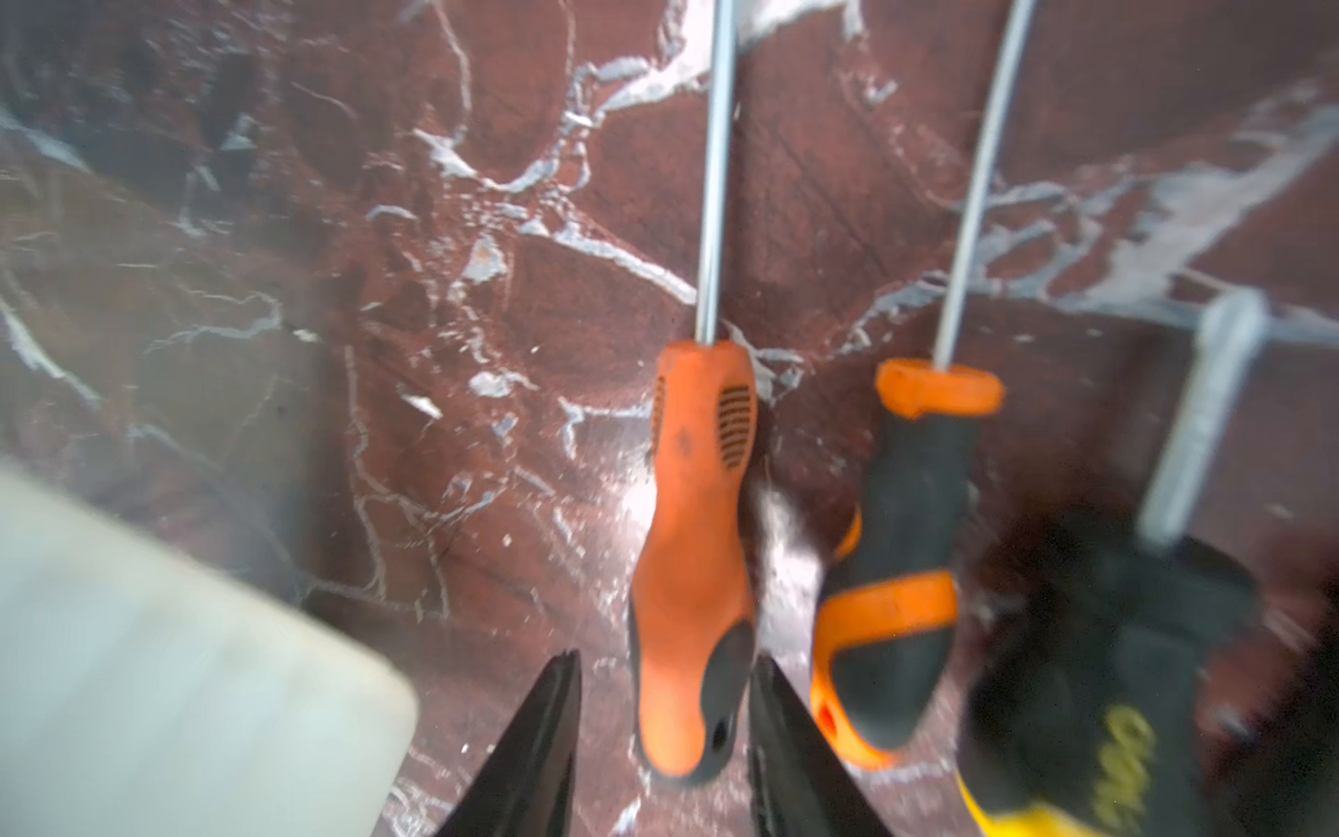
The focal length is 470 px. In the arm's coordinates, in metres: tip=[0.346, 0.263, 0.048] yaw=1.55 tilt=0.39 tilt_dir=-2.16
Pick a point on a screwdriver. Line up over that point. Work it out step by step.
Screwdriver: pixel (886, 617)
Where the gripper would land: (674, 651)
Error right in the image ~ 0.041 m
Error up in the image ~ 0.015 m
Image right, in the arm's axes = (cos(yaw), sin(yaw)) = (cos(1.55), sin(1.55)) = (0.021, 1.000)
Image up, in the arm's axes = (-sin(yaw), cos(yaw)) = (-1.000, 0.021)
Move = error right * image right + error up * image up = 0.041 * (0.021, 1.000) + 0.015 * (-1.000, 0.021) = (-0.014, 0.041) m
Target = tip + move = (0.346, 0.263) + (-0.014, 0.041) = (0.332, 0.304) m
Distance to move = sqrt((-0.014)**2 + 0.041**2) = 0.043 m
Already lined up (within 0.02 m)? 0.043 >= 0.02, so no
